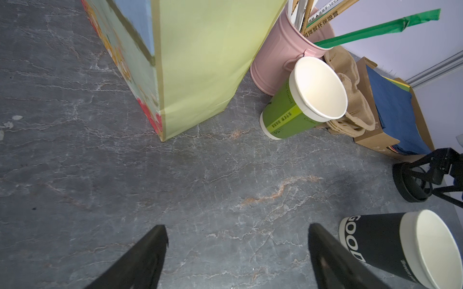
Q1. Estimate how much forward motion is left before the fingertips come level with the cup at x=323, y=103. Reply in plain English.
A1. Something like 14.5 cm.

Q2. Before grasping the cup at x=323, y=103, should you move the gripper right?
A2. Yes.

Q3. Which vertical way does the arm shift, in its camera's picture, to aim straight at the cup at x=323, y=103? Reply in plain English.
A3. I'd say up.

